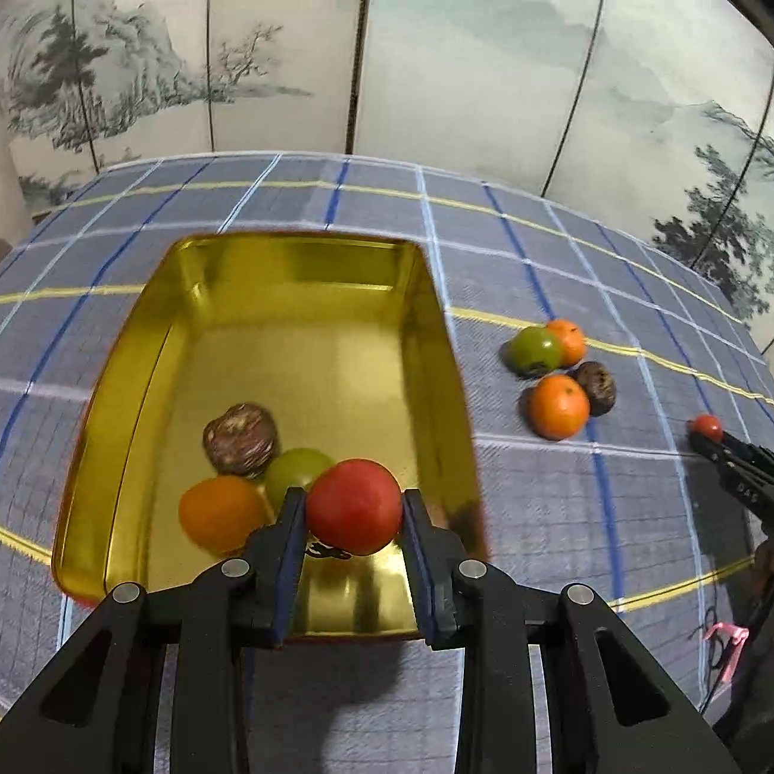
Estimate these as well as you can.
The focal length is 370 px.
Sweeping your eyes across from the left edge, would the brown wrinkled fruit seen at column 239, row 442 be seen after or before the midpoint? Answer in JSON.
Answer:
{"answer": "before"}
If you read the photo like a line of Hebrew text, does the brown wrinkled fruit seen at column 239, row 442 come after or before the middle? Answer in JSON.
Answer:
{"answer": "after"}
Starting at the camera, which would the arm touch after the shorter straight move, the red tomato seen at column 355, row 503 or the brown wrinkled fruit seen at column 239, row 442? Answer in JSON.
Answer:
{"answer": "the red tomato"}
